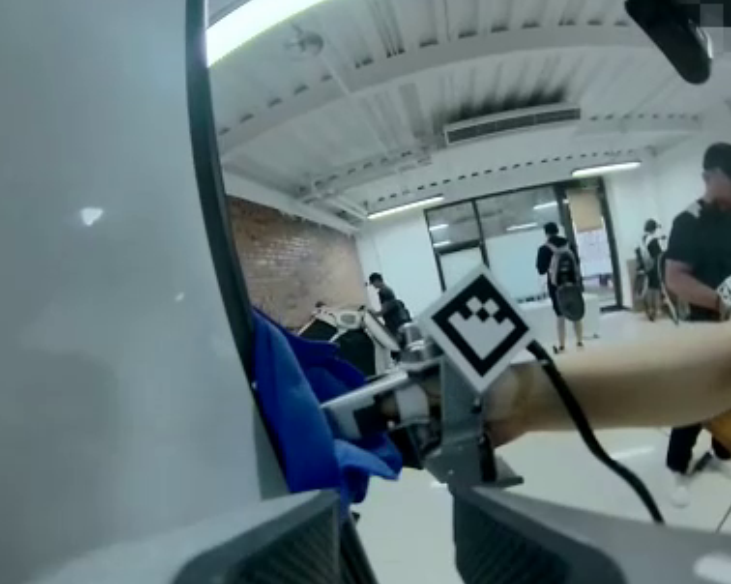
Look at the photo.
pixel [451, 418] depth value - 17 cm
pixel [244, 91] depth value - 193 cm
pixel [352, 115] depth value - 240 cm
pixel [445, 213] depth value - 500 cm
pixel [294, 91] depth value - 205 cm
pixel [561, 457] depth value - 141 cm
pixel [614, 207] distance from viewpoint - 415 cm
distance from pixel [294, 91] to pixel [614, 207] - 517 cm
